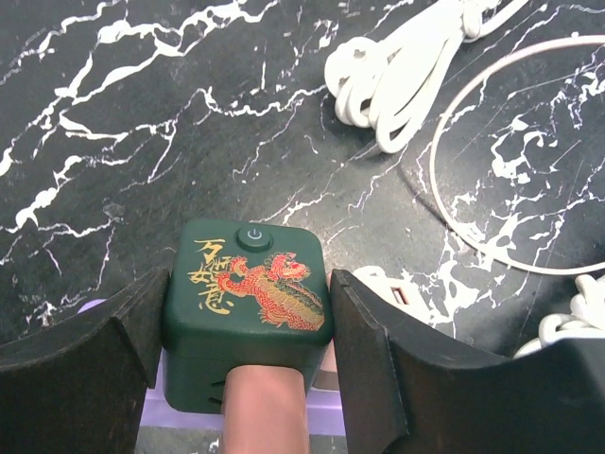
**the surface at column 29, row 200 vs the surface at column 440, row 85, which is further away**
That would be the surface at column 440, row 85.

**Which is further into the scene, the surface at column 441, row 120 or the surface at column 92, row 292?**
Farther: the surface at column 441, row 120

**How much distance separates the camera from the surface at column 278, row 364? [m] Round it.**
Approximately 0.14m.

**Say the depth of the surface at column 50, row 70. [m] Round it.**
Maybe 0.24m.

